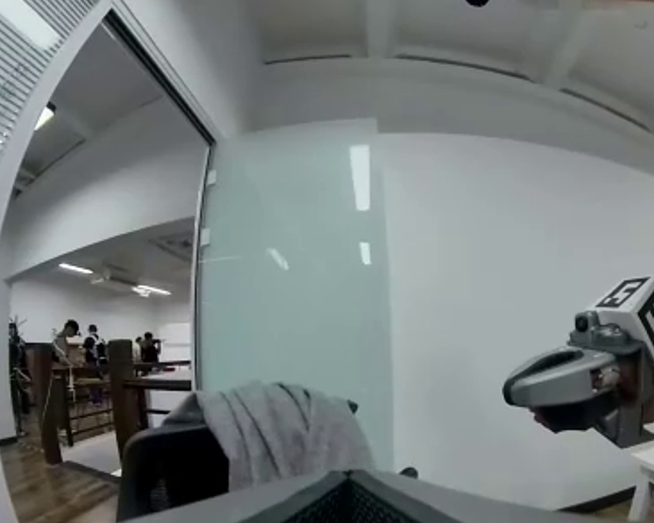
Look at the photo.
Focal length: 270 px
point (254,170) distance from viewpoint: 158 centimetres
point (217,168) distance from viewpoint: 161 centimetres
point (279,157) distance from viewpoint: 158 centimetres
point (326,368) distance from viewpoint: 124 centimetres
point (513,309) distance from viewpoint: 136 centimetres
